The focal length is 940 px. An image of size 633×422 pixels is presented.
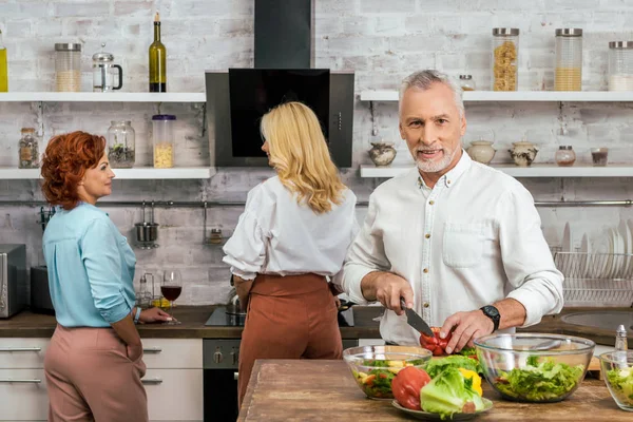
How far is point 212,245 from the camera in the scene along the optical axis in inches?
188

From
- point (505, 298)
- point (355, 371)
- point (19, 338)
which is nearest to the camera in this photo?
point (355, 371)

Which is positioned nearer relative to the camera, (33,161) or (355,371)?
(355,371)

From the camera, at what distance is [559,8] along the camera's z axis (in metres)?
4.66

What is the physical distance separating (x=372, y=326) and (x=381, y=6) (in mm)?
1621

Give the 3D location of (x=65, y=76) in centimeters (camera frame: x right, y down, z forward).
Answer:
(-121, -65, 451)

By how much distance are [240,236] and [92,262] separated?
1.86ft

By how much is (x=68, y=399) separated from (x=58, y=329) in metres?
0.27

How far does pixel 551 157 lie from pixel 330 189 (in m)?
1.57

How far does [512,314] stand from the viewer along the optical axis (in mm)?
2381

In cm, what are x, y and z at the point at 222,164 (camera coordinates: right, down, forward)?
(-46, -23, 457)

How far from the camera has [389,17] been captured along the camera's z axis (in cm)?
466

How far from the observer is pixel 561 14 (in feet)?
15.3

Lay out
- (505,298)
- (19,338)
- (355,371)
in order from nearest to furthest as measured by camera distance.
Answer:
1. (355,371)
2. (505,298)
3. (19,338)

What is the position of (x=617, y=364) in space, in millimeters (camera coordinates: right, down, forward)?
(623, 318, 1938)

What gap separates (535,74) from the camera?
4.67 metres

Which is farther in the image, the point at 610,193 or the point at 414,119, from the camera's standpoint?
the point at 610,193

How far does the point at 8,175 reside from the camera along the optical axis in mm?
4422

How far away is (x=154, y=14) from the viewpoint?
4664 mm

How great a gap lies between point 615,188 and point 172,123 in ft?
7.42

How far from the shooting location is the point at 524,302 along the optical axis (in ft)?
7.87

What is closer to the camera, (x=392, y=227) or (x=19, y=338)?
(x=392, y=227)

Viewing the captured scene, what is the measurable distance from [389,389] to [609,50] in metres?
3.05
